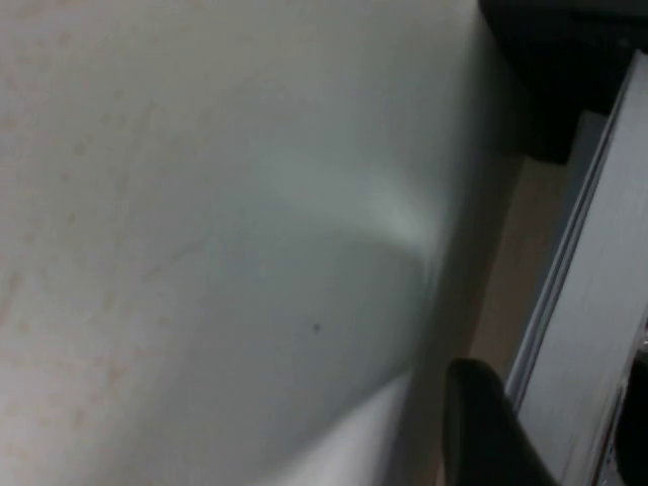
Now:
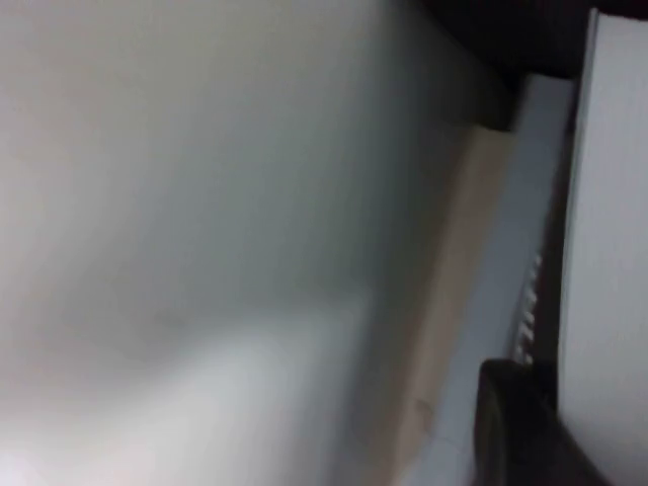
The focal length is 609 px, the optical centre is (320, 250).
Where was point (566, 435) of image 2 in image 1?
on the gripper
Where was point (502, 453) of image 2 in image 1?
on the gripper
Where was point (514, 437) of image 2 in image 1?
on the gripper
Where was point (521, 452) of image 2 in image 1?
on the gripper
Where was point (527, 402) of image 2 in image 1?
on the gripper
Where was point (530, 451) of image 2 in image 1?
on the gripper
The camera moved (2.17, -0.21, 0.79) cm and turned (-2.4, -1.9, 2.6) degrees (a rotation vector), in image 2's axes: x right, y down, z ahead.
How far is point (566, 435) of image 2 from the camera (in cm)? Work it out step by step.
In image 1: it moves with the camera, so can't triangulate
Depth by eye ≈ 8.4 cm
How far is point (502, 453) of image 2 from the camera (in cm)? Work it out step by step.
In image 1: it moves with the camera, so can't triangulate
Depth by eye ≈ 8.0 cm
